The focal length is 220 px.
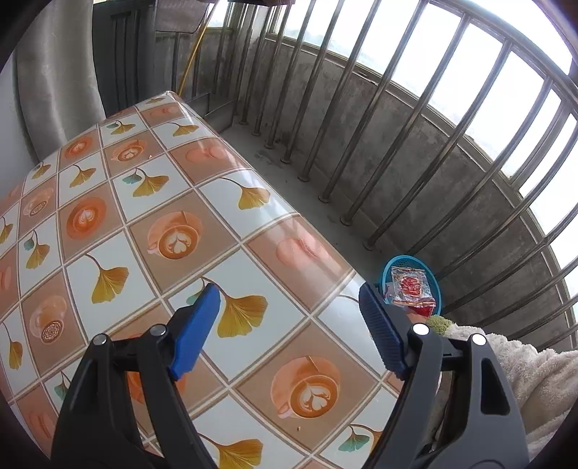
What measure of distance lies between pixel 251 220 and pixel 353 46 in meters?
0.82

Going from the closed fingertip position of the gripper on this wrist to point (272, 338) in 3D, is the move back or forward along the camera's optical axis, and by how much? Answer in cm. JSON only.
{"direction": "forward", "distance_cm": 4.3}

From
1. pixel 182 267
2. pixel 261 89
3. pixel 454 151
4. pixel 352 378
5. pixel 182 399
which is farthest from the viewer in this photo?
pixel 261 89

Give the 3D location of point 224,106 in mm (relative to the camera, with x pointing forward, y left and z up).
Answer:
(1021, 351, 664)

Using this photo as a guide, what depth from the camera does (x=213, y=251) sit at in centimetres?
20.8

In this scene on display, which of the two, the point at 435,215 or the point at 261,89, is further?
the point at 261,89

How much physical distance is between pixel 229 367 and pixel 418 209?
0.88m

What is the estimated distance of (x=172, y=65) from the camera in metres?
0.91

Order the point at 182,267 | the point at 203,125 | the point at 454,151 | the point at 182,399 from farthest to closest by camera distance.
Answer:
the point at 454,151 → the point at 203,125 → the point at 182,267 → the point at 182,399

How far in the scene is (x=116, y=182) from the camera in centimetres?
22.6

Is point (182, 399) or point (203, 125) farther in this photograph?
point (203, 125)

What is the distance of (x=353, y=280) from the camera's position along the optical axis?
0.754ft

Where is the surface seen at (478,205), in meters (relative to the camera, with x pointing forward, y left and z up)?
(0.579, -0.672, 0.086)

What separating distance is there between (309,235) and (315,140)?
762mm

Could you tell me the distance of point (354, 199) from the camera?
3.243 feet

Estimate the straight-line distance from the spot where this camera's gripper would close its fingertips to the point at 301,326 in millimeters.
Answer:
75

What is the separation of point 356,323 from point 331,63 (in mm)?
945

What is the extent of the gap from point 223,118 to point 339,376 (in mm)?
1250

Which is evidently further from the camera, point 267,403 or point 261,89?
point 261,89

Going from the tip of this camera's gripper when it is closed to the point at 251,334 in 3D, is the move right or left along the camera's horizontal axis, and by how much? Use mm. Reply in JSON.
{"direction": "left", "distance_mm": 33}

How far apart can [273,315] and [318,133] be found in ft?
2.77

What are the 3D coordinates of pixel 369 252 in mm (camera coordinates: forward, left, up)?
(892, -333, -96)

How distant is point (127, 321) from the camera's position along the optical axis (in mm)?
144

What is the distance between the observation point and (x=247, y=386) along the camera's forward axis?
0.475ft

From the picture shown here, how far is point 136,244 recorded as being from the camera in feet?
0.62

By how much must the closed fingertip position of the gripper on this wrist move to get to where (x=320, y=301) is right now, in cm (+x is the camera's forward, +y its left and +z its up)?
(7.0, -2.8, -3.3)

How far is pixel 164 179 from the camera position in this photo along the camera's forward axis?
24.8 cm
